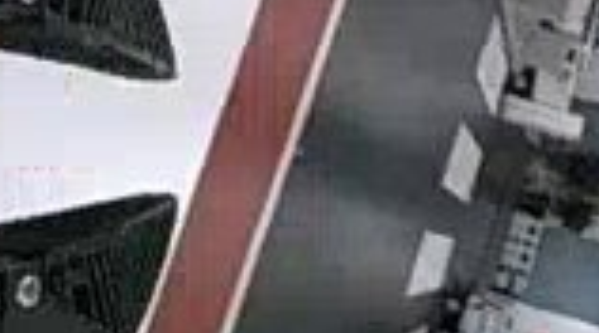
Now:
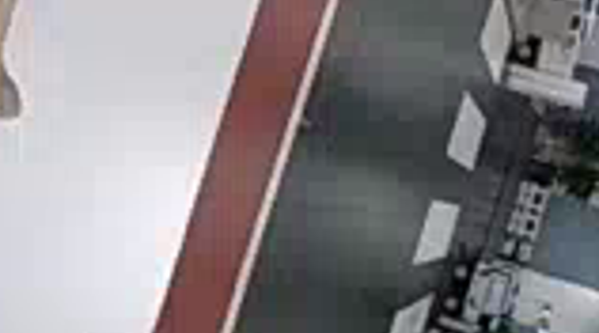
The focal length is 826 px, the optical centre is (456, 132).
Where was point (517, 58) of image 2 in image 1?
[513, 89]
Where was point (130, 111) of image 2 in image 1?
[96, 147]
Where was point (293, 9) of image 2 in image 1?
[289, 37]
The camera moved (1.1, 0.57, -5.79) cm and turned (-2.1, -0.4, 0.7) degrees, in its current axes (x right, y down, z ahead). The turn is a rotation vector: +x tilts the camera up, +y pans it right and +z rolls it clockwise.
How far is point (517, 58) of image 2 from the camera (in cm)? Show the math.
Same point in image 1: (513, 89)
Lens distortion: small
Corrected for the turn = (513, 89) rotated by (2.1, 0.4, -0.7) degrees = (518, 58)
Shift in x = 518 − 517 = 1 px, too small to triangulate
Estimated depth ≈ 932.9 cm
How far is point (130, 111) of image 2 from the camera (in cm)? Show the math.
Same point in image 1: (96, 147)
Lens distortion: small
Corrected for the turn = (96, 147) rotated by (2.1, 0.4, -0.7) degrees = (103, 121)
Shift in x = 103 − 130 = -27 px
Pixels from centre = 103 − 456 = -353 px
Depth = (focal length × move right − pixels from centre × move ahead) / shift = (826 × 1.1 − (-353) × (-5.79)) / (-27) = (908.6 − 2043.87) / (-27) = -1135.27 / (-27) = 42.0 cm
